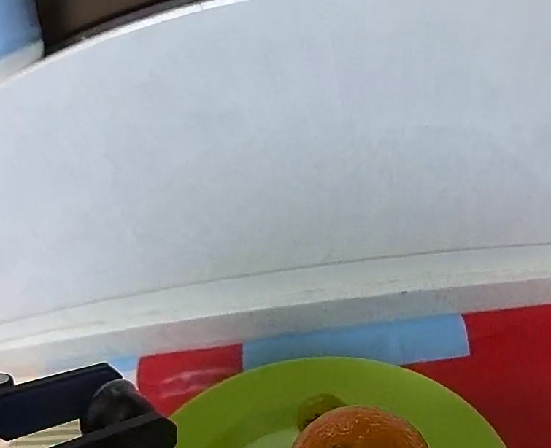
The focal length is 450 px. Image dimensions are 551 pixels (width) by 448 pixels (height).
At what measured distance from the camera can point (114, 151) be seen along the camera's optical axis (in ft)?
0.929

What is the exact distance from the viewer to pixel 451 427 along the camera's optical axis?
0.696 ft

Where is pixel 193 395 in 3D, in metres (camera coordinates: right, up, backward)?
(-0.060, -0.115, -0.293)

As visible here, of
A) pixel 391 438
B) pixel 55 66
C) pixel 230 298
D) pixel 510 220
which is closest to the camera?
pixel 391 438

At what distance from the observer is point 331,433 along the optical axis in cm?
9.9

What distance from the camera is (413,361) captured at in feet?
0.903

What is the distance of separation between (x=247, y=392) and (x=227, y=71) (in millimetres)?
198

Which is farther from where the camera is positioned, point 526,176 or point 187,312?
point 187,312

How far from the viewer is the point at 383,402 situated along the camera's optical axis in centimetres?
24.2

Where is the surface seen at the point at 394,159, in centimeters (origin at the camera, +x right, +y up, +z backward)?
(7.2, 4.2, -27.3)

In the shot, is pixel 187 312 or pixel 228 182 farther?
pixel 187 312

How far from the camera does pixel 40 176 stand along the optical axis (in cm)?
29.3

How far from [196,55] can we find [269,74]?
4.5 cm

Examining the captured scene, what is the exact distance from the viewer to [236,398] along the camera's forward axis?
26.8 cm

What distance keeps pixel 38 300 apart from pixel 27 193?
95mm

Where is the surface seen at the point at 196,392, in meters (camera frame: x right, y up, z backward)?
(-0.058, -0.114, -0.295)

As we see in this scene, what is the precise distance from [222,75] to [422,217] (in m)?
0.157

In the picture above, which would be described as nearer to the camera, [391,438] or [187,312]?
[391,438]

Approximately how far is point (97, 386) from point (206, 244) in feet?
0.534

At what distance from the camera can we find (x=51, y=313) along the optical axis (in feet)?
1.131

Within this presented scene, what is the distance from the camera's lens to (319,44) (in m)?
0.247

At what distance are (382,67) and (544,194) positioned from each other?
140mm

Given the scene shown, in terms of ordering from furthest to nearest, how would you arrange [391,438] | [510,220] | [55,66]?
[510,220]
[55,66]
[391,438]
